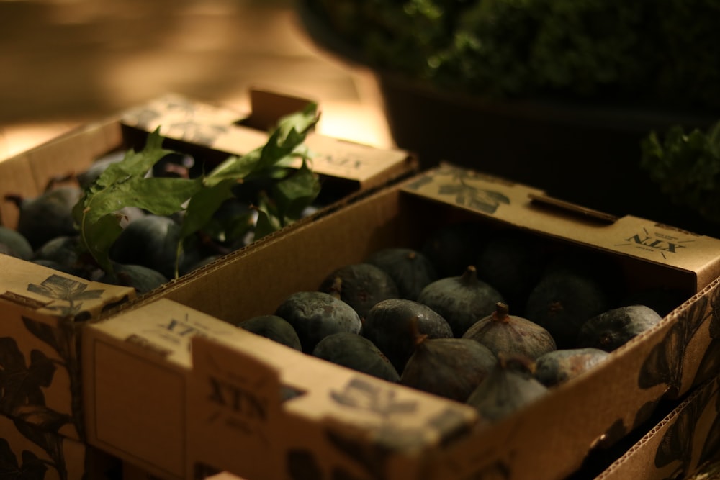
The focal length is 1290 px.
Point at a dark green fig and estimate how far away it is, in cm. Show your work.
Location: (511, 334)
Edge pixels: (472, 325), (556, 347)
Size in the image = √((556 - 472)² + (347 - 325)²) = 87 px
Real size ≈ 5.2 cm
Depth = focal length × real size / size in the image = 1290 × 5.2 / 87 = 77.1 cm
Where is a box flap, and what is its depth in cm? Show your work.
Location: (249, 139)
Edge pixels: (128, 111), (415, 167)
Size in the image = √((415 - 128)² + (167 - 111)²) = 292 px
Real size ≈ 22.6 cm
Depth = focal length × real size / size in the image = 1290 × 22.6 / 292 = 99.8 cm
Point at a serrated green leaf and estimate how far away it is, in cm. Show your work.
Location: (124, 195)
Edge pixels: (80, 238), (171, 152)
Size in the image = √((171 - 80)² + (238 - 152)²) = 125 px
Real size ≈ 8.2 cm
Depth = focal length × real size / size in the image = 1290 × 8.2 / 125 = 84.6 cm
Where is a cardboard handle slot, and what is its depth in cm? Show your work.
Location: (571, 209)
Edge pixels: (528, 196), (615, 221)
Size in the image = √((615 - 528)² + (221 - 196)²) = 91 px
Real size ≈ 6.1 cm
Depth = focal length × real size / size in the image = 1290 × 6.1 / 91 = 86.5 cm
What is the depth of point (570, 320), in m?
0.82
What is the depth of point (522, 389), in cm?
68.0
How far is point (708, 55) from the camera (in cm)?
115.7
